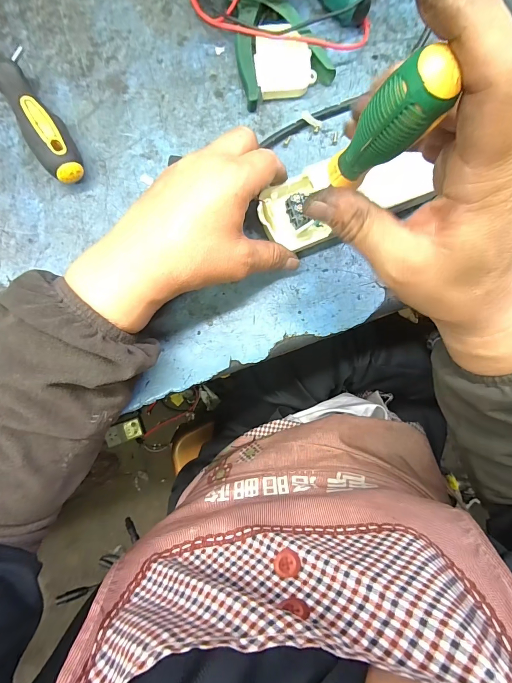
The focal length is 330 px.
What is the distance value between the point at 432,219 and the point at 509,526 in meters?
0.270

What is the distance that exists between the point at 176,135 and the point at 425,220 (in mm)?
243

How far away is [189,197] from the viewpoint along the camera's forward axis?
0.711 feet

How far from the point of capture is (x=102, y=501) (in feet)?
3.479

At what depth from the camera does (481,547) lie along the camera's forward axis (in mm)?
216

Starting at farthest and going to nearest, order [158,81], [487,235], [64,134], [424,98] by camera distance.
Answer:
[158,81] > [64,134] > [487,235] > [424,98]

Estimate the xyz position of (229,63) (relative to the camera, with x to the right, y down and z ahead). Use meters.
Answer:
(-0.025, -0.261, 0.312)

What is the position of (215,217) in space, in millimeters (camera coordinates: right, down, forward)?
(-27, -82, 219)

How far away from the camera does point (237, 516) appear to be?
24.8cm

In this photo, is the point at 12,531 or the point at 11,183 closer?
the point at 12,531

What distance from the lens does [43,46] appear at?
0.975 feet

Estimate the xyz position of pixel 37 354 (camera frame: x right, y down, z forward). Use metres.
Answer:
(-0.131, 0.008, 0.200)

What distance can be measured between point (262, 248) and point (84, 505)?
1133 mm

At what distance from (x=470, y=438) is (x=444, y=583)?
13.9 centimetres

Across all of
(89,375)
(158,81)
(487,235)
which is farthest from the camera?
(158,81)

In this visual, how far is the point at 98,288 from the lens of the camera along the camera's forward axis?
20.6 centimetres

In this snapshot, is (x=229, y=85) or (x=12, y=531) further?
(x=229, y=85)

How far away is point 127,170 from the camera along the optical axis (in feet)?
0.981

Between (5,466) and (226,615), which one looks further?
(5,466)

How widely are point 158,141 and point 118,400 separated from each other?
0.768 feet

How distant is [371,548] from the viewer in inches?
7.87

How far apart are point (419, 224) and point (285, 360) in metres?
0.273

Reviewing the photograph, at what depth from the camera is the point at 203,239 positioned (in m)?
0.219
